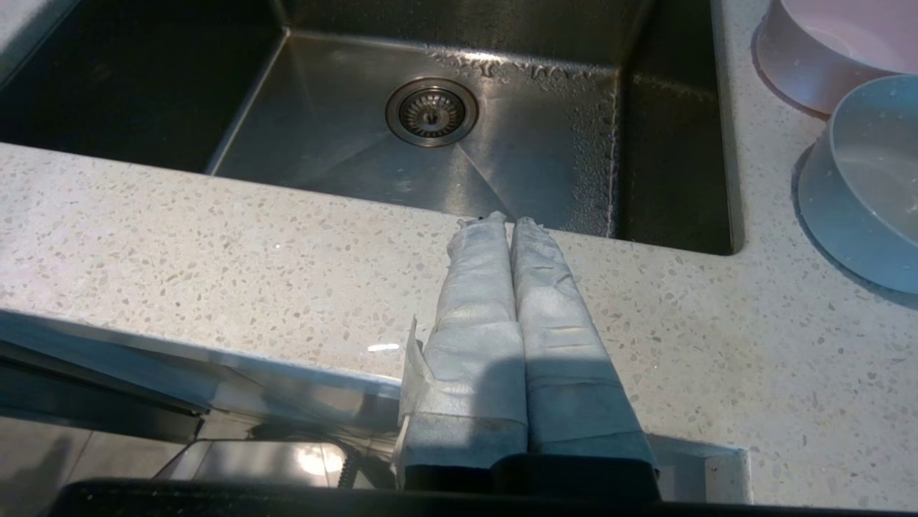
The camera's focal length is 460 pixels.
Measured from the camera, the drain at (x=432, y=108) is 556 millimeters away.
distance from the grey-white bowl at (x=871, y=250) to the drain at (x=432, y=108) is roughly 447 millimeters
Edge to edge, the drain at (x=432, y=108) spans 109 millimeters.
The grey-white bowl sits 222 millimeters from the camera.
